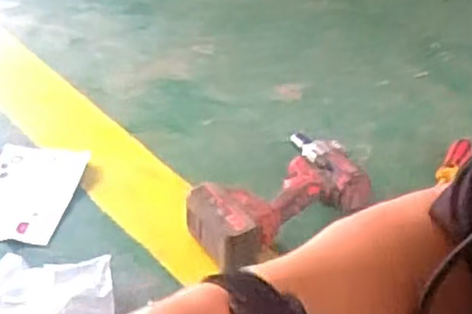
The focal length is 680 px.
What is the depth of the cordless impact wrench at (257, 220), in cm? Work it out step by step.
Edges: (197, 241), (354, 161)
Physical size across the line of sight ≈ 25.5 cm
Size in pixels = √((354 − 197)² + (241 − 161)²) = 176 px
Depth = focal length × physical size ÷ size in pixels = 680 × 25.5 ÷ 176 = 98.5 cm
